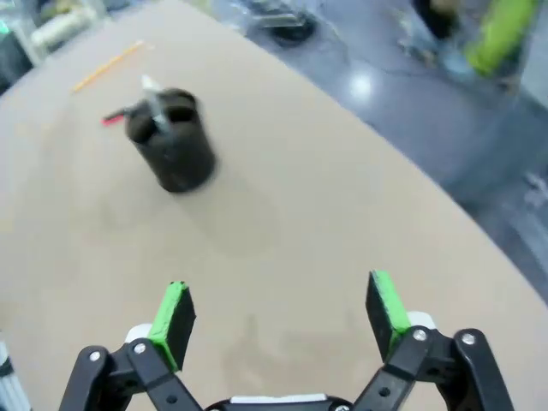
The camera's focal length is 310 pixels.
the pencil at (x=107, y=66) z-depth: 50.7 centimeters
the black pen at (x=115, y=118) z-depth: 43.3 centimeters
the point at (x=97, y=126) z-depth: 43.4 centimeters
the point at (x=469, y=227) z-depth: 33.0 centimeters
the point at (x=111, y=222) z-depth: 35.8 centimeters
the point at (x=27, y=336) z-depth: 29.3 centimeters
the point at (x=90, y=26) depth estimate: 148.9 centimeters
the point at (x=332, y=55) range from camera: 179.9 centimeters
